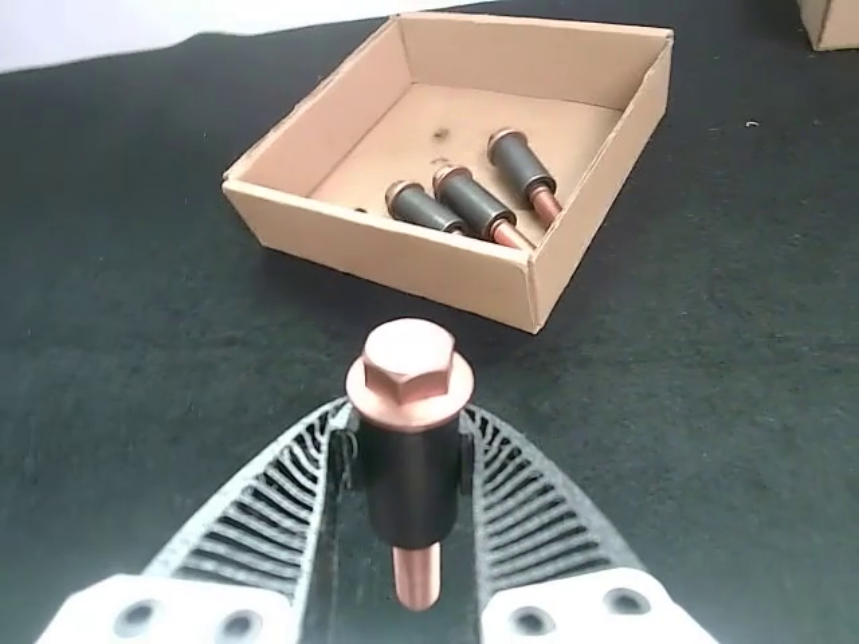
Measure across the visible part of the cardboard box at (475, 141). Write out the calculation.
Actual size ≈ 15.6 cm
Edges: (315, 90), (619, 187)
Apparent size = √((619 - 315)² + (187 - 90)²) = 319 px
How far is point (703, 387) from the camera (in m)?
0.207
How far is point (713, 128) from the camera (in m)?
0.288
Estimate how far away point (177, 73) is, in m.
0.462
